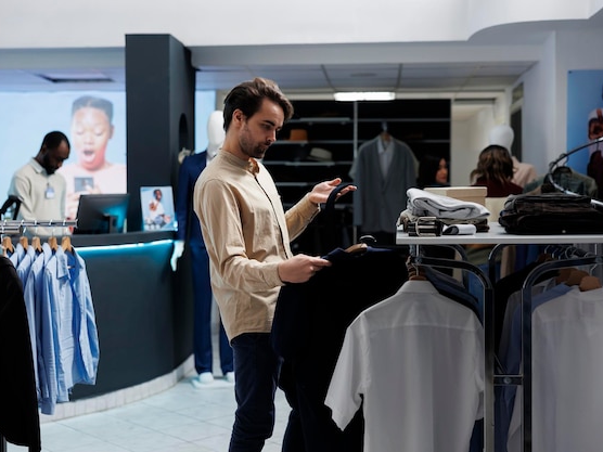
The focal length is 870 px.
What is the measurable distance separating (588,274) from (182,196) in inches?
157

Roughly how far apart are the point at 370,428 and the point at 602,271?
1201 millimetres

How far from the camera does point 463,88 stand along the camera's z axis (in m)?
10.2

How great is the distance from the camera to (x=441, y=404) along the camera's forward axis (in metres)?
2.72

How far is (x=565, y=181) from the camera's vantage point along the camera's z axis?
21.0ft

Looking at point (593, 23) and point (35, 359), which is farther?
point (593, 23)

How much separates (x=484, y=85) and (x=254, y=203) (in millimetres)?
7454

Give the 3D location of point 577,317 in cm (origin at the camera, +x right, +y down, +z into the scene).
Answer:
(85, 28, 265)

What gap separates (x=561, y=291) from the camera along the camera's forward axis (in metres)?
2.73

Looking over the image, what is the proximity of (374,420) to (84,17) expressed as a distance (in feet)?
18.8

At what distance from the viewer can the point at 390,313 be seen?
2659mm

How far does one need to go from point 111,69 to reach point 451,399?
706 centimetres

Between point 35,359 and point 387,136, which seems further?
point 387,136

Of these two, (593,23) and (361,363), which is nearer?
(361,363)

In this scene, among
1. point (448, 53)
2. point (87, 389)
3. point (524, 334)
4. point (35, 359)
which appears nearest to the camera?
point (524, 334)

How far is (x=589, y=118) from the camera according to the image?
23.3ft

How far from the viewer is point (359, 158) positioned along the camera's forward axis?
8682 millimetres

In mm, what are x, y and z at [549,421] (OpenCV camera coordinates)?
(777, 612, 2709)

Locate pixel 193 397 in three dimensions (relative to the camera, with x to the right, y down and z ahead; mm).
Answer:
(-720, 1143, 5785)

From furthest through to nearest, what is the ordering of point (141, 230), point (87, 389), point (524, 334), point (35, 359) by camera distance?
1. point (141, 230)
2. point (87, 389)
3. point (35, 359)
4. point (524, 334)

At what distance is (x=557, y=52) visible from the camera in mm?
7104

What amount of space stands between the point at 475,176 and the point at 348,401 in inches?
211

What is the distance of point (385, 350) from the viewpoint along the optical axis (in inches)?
104
